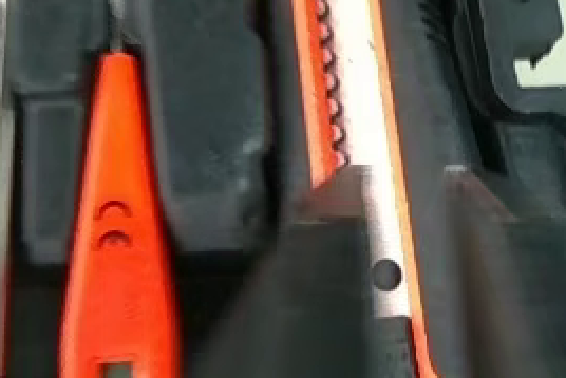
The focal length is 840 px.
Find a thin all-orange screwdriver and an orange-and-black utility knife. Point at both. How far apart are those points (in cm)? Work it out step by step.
Thin all-orange screwdriver: pixel (108, 319), depth ≈ 12.1 cm
Orange-and-black utility knife: pixel (379, 172), depth ≈ 11.9 cm
Difference in the image plane ≈ 4.4 cm
Depth difference = 12.1 − 11.9 = 0.2 cm
Straight-line distance = √(difference in the image plane² + depth difference²) = √(4.4² + 0.2²) = 4.4 cm
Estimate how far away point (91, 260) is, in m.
0.123
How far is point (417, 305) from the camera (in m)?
0.109
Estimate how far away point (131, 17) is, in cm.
13.6
